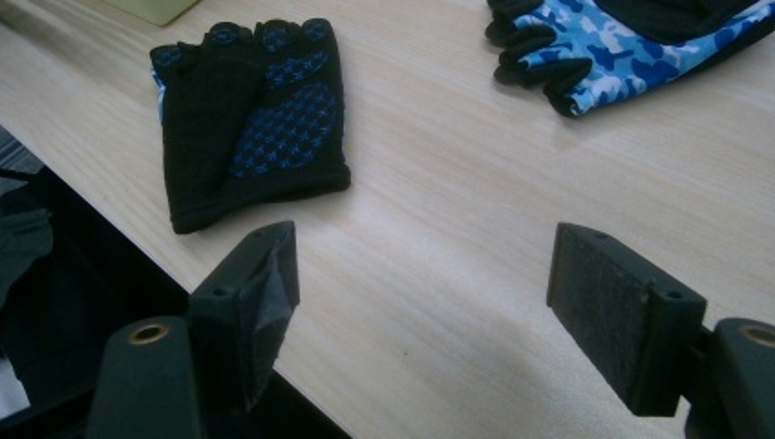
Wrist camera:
pixel of the blue dotted palm	(289,130)
